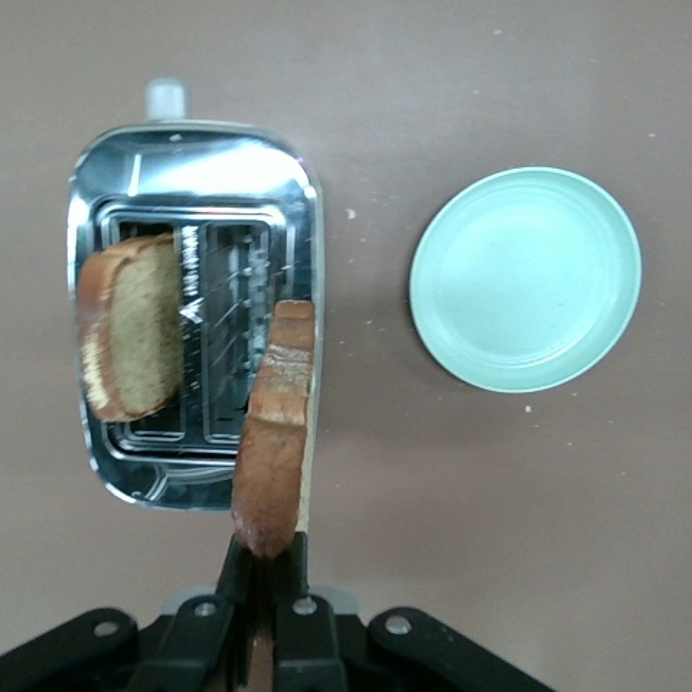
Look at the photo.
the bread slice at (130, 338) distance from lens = 317 millimeters.
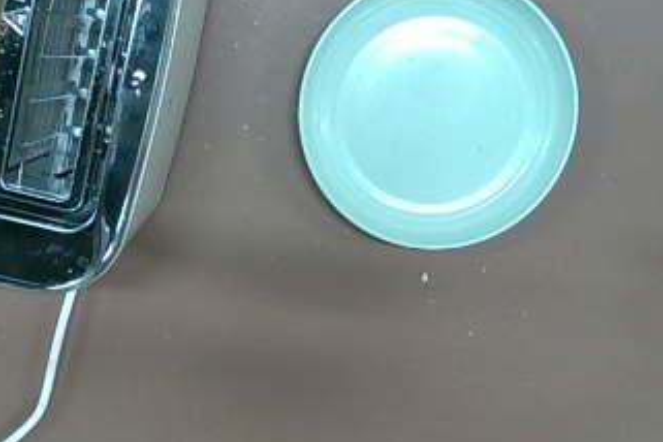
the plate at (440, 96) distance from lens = 585 millimeters.
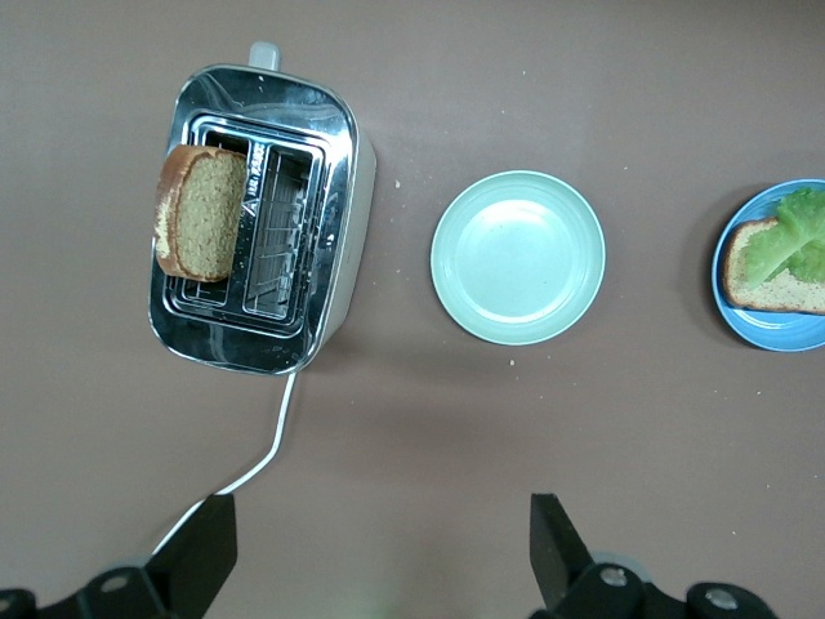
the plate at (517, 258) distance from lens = 587 millimeters.
